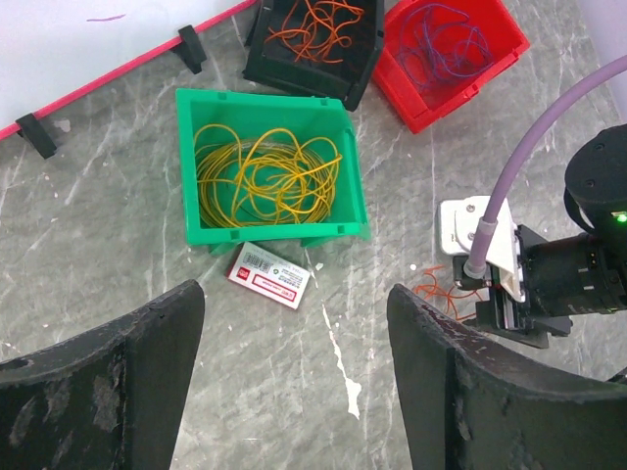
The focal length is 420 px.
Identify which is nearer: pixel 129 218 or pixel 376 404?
pixel 129 218

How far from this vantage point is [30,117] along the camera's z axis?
1.025ft

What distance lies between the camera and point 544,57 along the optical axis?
24.94 inches

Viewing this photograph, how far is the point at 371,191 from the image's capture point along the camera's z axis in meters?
0.47

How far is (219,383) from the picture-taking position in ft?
1.20

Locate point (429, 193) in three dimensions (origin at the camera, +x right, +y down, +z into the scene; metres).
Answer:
(0.136, -0.049, 0.495)

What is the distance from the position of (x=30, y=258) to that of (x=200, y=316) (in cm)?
26.1

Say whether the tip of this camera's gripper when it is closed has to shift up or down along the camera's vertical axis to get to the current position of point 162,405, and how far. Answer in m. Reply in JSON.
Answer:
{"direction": "down", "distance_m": 0.026}

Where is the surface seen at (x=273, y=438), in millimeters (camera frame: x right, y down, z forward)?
(-35, 181, 373)

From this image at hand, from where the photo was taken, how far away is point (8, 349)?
311 mm

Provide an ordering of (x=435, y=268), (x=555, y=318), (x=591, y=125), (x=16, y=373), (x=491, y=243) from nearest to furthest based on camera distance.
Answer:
(x=16, y=373), (x=491, y=243), (x=555, y=318), (x=435, y=268), (x=591, y=125)

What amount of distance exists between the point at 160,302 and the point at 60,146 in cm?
30.5

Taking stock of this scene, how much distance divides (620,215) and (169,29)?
0.36 m

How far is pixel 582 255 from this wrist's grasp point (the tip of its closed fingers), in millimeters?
234

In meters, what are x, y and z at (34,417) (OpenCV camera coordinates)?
(-0.039, 0.026, 0.058)

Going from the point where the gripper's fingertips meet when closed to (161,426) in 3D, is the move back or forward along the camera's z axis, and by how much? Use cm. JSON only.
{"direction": "back", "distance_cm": 4.2}

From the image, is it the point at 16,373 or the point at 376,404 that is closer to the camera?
the point at 16,373

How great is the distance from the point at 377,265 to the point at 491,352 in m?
0.36

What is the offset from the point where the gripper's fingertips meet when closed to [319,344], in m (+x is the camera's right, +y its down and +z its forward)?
(0.013, 0.087, 0.258)

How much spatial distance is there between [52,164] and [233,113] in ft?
0.51

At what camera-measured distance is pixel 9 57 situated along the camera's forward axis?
0.30 metres

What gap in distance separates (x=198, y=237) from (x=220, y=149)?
0.391ft

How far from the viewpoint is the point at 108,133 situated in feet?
1.21

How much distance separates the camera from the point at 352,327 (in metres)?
0.42

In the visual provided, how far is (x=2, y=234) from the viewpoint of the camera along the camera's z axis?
32.4cm

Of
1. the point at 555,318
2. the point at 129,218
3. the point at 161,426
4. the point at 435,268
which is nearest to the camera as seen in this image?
the point at 161,426

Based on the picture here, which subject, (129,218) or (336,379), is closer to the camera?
(129,218)
